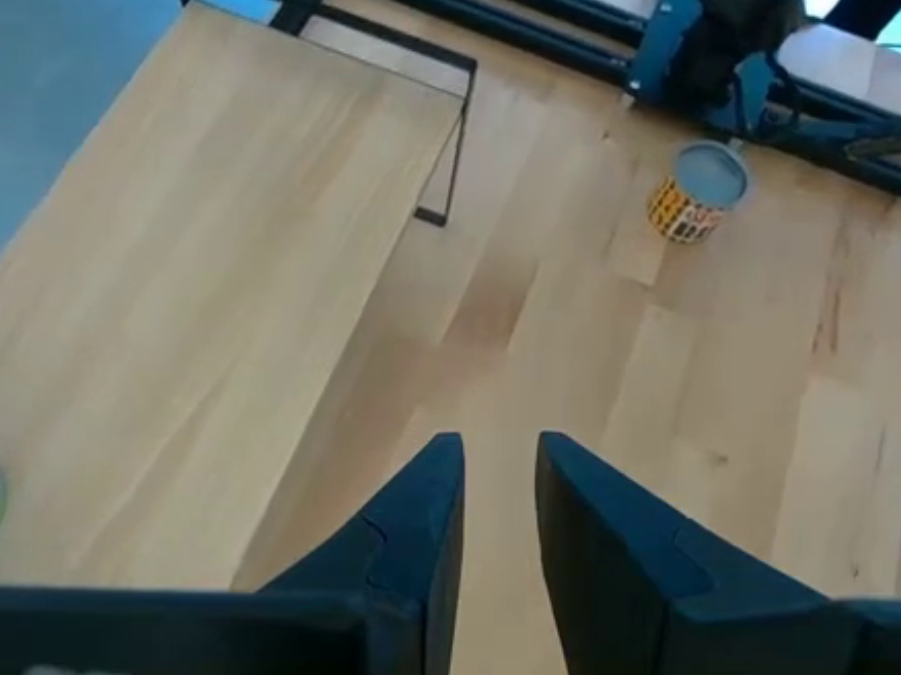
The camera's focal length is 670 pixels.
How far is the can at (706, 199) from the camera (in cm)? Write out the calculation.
Physical size ≈ 5.6 cm
Endpoints: (672, 171), (726, 215)
Size in pixels = √((726 − 672)² + (215 − 171)²) = 70 px
Distance from the camera = focal length × physical size ÷ size in pixels = 670 × 5.6 ÷ 70 = 53.6 cm
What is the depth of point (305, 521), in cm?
46.7
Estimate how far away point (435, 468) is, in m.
0.09
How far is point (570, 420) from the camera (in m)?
0.51
